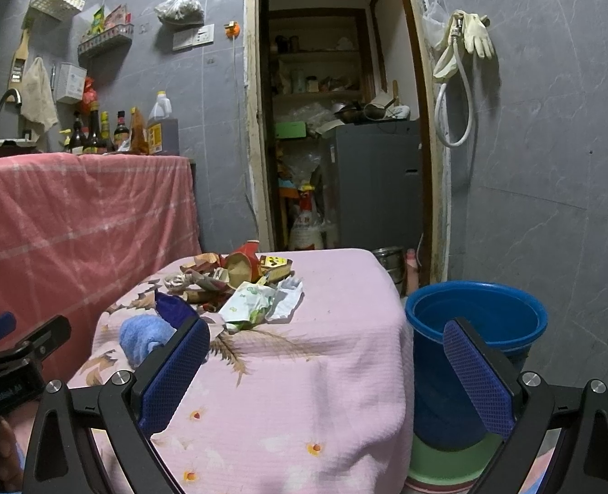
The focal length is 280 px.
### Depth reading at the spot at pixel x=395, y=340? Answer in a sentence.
I'd estimate 28.2 centimeters.

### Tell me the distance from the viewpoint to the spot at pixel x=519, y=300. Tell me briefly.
Looks like 41.9 centimeters.

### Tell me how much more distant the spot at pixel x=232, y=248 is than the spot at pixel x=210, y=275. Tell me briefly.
Around 64.7 centimeters, I think.

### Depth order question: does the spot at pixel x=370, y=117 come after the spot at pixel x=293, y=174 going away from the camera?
No

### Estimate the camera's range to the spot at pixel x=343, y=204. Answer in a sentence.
The camera is 136.3 centimeters from the spot at pixel x=343, y=204.

